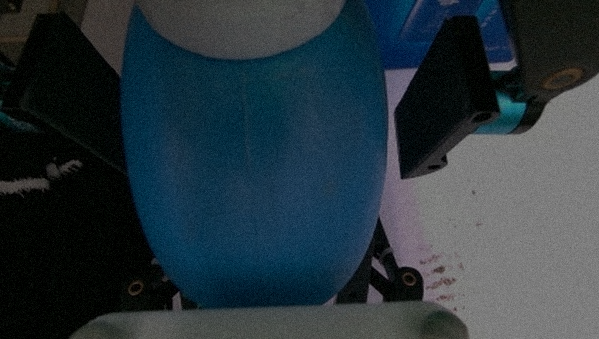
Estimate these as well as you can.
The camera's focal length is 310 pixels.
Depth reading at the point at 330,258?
6.8 centimeters
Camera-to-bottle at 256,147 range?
6.0 centimeters
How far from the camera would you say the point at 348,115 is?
6.2 centimeters
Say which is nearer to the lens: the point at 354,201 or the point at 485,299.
the point at 354,201
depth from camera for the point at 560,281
27.6 centimeters
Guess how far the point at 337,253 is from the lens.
6.8 centimeters
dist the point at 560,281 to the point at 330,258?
32.1 centimeters
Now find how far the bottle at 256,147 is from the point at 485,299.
29.8 centimeters
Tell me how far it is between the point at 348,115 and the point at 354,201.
1.8 centimeters
